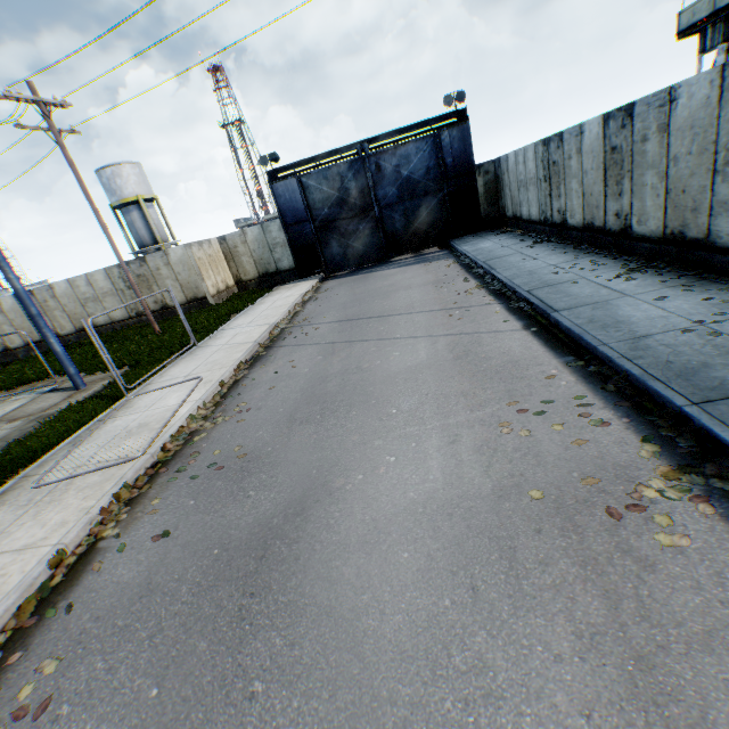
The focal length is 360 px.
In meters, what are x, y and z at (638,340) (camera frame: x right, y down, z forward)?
(4.16, -0.37, 5.54)

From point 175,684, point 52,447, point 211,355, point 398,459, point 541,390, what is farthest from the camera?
point 211,355

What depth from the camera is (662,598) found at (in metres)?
2.62

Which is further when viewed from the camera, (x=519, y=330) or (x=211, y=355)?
(x=211, y=355)

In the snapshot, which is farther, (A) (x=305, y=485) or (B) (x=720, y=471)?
(A) (x=305, y=485)

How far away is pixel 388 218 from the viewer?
20.9 meters

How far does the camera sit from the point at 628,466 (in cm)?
373

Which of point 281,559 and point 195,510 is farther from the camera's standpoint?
point 195,510

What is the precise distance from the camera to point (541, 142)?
42.9 ft

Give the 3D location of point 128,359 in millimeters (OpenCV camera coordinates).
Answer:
(-8724, -189, 13453)

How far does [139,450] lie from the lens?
256 inches

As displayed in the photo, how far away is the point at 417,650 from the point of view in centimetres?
272

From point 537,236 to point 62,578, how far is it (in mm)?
16910

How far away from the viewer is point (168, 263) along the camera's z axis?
1941 cm

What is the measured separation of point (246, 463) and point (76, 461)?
3.77 meters

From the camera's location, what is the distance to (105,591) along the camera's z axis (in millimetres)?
4039

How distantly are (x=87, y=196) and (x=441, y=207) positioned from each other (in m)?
16.5

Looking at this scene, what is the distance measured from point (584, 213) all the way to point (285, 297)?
1247 centimetres

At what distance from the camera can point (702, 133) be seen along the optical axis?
257 inches

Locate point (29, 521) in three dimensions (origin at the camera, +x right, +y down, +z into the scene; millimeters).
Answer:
(-4965, 2318, 5395)

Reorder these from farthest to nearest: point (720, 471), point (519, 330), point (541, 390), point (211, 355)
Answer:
point (211, 355), point (519, 330), point (541, 390), point (720, 471)

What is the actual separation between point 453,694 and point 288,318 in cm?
1291

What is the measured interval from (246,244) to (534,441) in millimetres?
21387
